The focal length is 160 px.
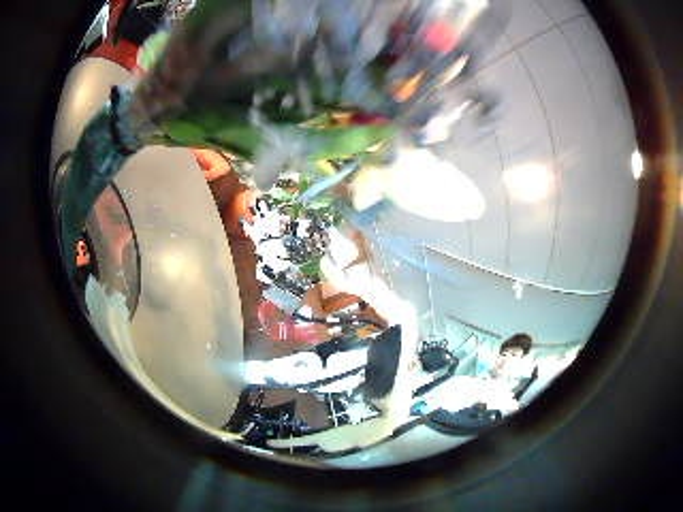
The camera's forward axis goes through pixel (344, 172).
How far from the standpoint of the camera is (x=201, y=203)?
0.47 meters

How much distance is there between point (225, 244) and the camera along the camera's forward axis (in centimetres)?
54.5

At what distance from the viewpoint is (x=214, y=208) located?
0.56 m

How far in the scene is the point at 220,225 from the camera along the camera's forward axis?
56.5 centimetres

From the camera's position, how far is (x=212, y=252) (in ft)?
1.42

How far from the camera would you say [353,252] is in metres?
0.50

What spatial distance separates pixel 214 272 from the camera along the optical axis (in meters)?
0.40

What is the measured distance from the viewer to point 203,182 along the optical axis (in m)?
0.53
